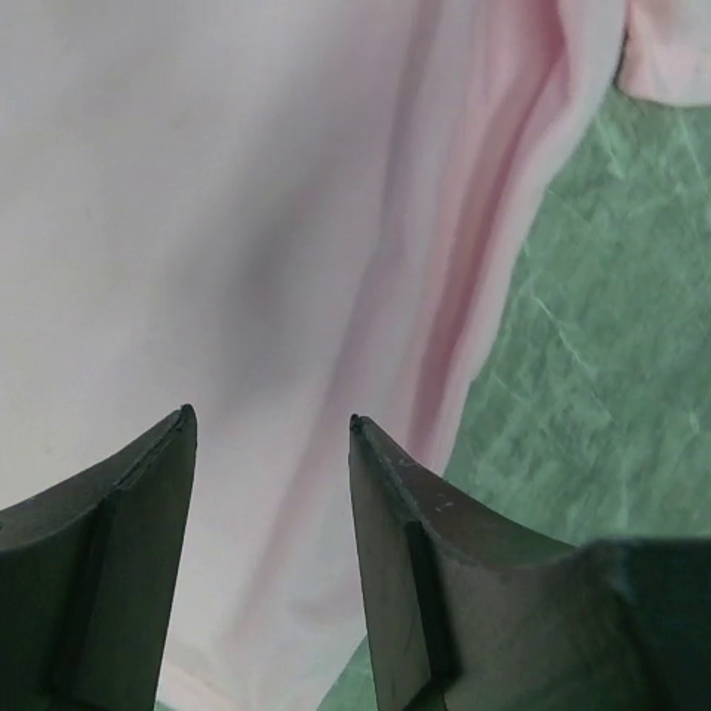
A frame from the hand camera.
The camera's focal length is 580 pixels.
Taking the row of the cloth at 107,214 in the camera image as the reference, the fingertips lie below it.
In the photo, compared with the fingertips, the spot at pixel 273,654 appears lower.
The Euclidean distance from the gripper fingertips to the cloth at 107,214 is 10.3 cm.
